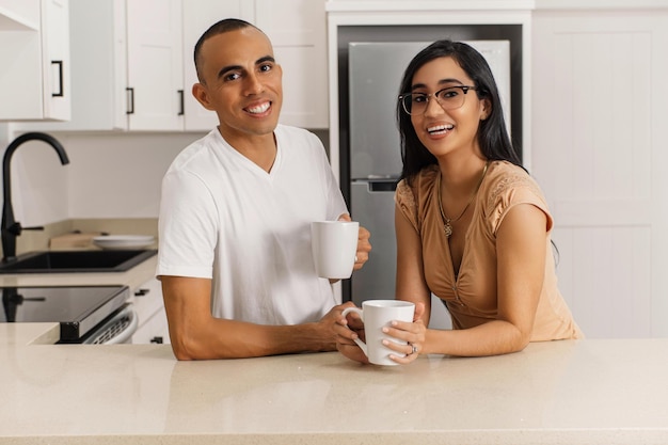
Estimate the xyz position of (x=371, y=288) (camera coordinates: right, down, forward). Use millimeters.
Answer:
(168, 294, 3686)

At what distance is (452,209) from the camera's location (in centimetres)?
187

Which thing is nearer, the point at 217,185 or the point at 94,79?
the point at 217,185

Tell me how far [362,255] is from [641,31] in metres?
2.68

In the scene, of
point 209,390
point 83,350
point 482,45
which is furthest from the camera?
point 482,45

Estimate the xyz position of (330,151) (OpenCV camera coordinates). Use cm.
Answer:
(-2, -33, 384)

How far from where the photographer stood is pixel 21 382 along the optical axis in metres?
1.43

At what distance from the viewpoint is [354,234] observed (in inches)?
63.2

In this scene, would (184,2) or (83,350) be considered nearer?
(83,350)

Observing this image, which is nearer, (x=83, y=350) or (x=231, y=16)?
(x=83, y=350)

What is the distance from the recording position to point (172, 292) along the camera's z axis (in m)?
1.61

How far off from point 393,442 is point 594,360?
0.55 meters

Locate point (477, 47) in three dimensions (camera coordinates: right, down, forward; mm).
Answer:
(622, -759, 3600)

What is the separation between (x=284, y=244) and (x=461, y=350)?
49 centimetres

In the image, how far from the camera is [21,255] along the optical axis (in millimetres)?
3502

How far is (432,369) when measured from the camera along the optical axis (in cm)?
147

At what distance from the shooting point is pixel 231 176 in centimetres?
179

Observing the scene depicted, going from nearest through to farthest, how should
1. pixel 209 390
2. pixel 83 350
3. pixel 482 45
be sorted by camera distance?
pixel 209 390 < pixel 83 350 < pixel 482 45

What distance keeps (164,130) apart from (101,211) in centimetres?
70

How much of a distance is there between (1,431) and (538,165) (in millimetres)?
3116

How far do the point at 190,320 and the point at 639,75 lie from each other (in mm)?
2973

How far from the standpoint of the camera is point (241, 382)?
55.3 inches

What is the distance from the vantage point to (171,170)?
1721mm
